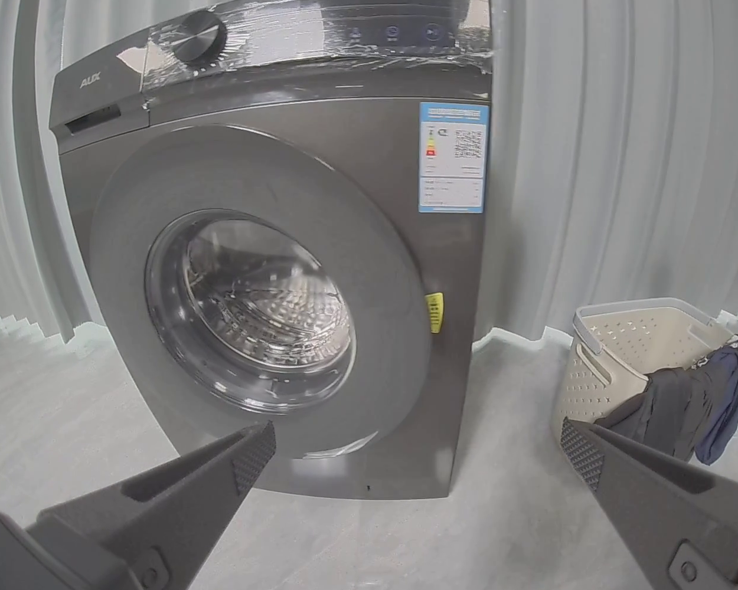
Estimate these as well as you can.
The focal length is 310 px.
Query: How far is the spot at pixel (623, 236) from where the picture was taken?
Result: 84.4 cm
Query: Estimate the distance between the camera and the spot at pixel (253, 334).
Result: 50.7 cm
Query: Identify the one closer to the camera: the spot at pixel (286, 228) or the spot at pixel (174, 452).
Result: the spot at pixel (286, 228)
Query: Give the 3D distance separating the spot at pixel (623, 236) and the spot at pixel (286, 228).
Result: 111.8 cm
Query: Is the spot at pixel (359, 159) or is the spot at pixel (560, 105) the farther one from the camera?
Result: the spot at pixel (560, 105)
